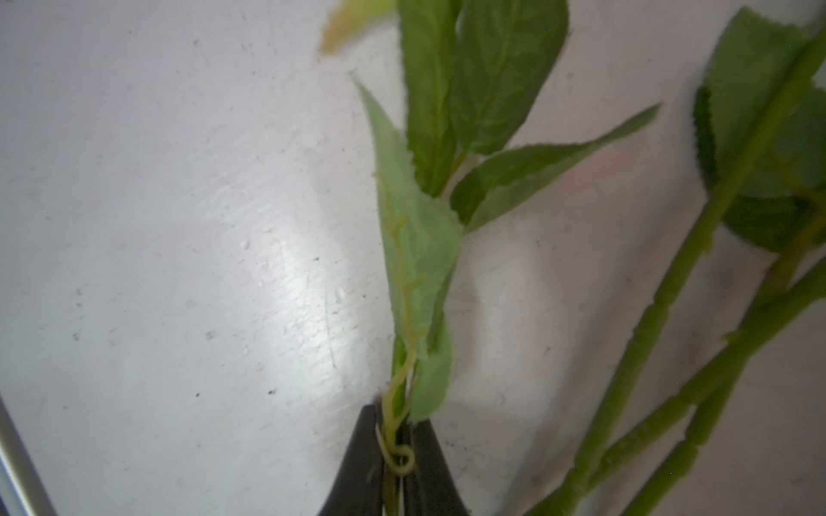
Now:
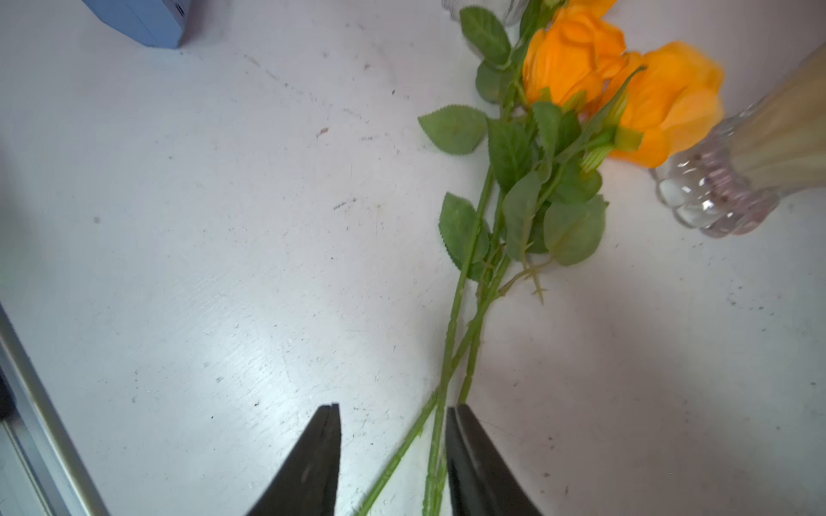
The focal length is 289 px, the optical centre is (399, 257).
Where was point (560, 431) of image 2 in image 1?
out of view
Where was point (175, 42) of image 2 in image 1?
out of view
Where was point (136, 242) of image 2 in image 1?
[72, 52]
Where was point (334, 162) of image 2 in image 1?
out of view
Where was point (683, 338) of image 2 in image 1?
out of view
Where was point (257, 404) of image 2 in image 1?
[274, 391]
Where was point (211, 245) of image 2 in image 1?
[206, 76]
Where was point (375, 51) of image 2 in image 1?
out of view
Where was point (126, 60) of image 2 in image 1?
out of view
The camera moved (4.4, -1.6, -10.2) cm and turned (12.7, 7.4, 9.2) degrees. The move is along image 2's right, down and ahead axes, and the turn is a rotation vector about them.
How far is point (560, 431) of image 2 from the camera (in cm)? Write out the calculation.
In image 1: out of view, so can't triangulate
Depth ~ 19.2 cm
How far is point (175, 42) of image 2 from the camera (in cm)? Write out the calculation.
In image 1: out of view, so can't triangulate
Depth ~ 22.0 cm
